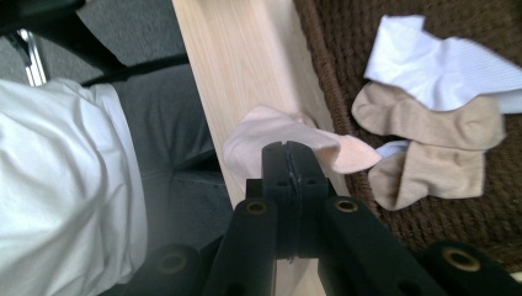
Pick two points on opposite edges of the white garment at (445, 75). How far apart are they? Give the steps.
Physical span ≈ 8.6 cm
Edges: (430, 109), (463, 40)
Span in pixels = √((463 − 430)² + (109 − 40)²) = 76 px
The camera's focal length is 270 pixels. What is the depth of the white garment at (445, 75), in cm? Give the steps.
Distance = focal length × physical span / span in pixels = 270 × 8.6 / 76 = 30.6 cm
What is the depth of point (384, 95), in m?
0.32
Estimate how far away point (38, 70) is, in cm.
117.8
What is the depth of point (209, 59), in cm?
37.4
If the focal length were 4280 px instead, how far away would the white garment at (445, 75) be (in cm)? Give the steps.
Distance = focal length × physical span / span in pixels = 4280 × 8.6 / 76 = 484.3 cm
